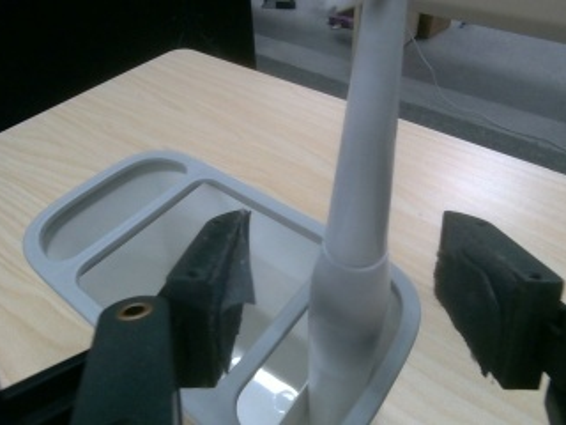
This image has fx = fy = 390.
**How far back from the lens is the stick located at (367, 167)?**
Estimated at 0.065 m.

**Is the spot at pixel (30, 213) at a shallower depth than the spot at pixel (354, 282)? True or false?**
False

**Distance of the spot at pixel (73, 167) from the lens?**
The depth is 0.368 m.

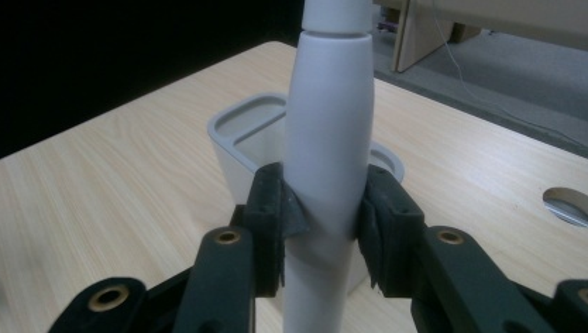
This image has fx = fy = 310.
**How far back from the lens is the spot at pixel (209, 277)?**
Estimated at 0.057 m.

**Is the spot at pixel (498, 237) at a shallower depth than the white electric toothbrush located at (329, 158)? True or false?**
False

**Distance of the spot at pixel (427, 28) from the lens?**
The depth is 1.727 m.

